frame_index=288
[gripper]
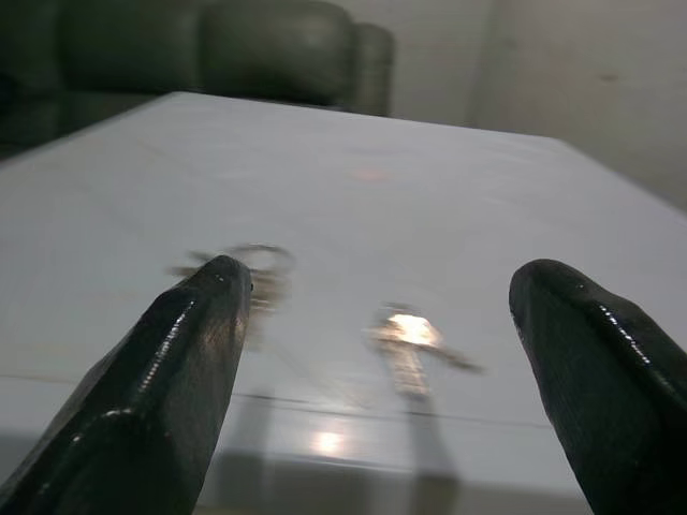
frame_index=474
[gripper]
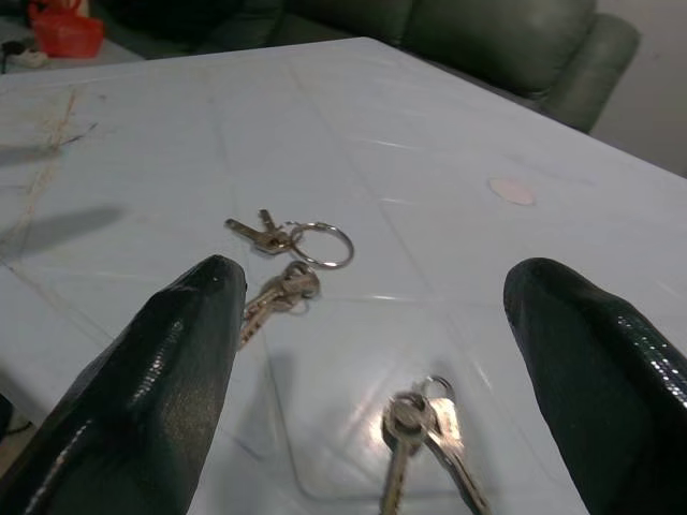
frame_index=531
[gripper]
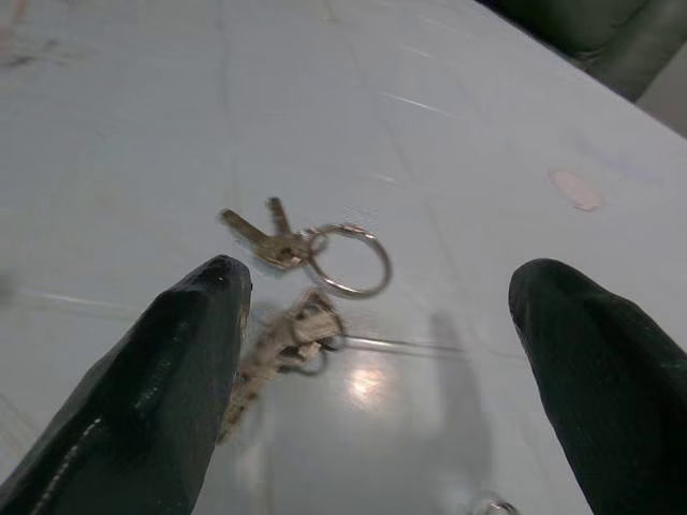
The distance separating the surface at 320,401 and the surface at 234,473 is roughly 1.4 inches.
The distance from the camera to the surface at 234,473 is 5.1 inches.
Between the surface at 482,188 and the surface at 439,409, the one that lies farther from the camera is the surface at 482,188.
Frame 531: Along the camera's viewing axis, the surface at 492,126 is 14.5 inches out.
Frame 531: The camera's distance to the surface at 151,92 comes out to 9.2 inches.
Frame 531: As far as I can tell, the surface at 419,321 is 7.6 inches from the camera.
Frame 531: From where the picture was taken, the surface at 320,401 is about 6.0 inches away.
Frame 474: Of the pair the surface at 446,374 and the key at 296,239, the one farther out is the key at 296,239.
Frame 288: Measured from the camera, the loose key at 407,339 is 10.0 inches away.
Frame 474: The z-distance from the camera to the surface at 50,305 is 7.6 inches.
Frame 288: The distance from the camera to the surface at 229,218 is 15.0 inches.
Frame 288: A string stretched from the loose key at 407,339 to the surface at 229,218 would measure 8.0 inches.
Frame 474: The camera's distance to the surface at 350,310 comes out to 9.3 inches.
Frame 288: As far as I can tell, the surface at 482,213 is 17.7 inches from the camera.
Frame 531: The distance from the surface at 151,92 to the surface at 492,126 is 10.6 inches.
